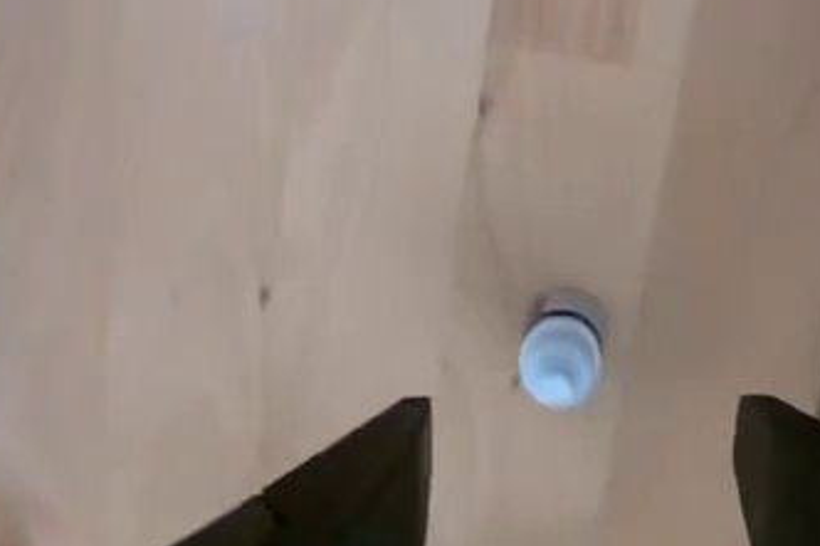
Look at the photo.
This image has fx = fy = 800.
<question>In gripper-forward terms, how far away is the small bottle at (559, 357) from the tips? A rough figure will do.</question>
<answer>about 6 centimeters</answer>
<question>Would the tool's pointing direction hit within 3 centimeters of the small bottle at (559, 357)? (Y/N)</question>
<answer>Y</answer>
